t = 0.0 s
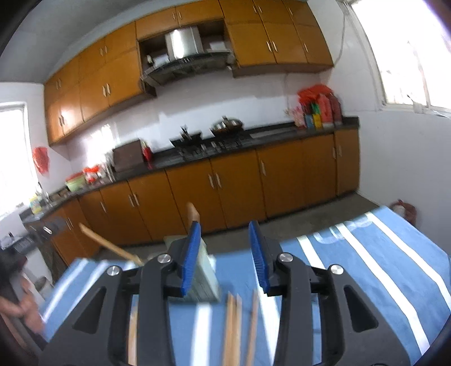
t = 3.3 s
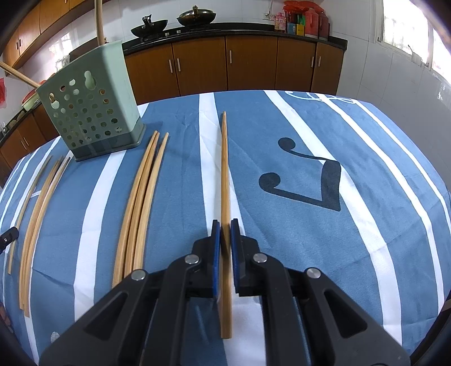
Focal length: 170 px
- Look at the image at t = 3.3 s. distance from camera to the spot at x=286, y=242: 0.12 metres
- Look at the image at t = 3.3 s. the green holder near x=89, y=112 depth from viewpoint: 0.15 metres
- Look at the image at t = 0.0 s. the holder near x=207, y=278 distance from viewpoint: 0.27 metres
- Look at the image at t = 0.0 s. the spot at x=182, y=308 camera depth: 0.29 metres
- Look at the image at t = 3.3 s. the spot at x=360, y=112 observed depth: 0.28 metres
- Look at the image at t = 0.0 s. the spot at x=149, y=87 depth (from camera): 1.44 metres
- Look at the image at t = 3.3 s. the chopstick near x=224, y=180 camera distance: 0.16 metres
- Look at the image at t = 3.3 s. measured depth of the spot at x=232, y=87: 1.21 metres
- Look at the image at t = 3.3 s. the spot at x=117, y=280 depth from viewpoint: 0.10 metres
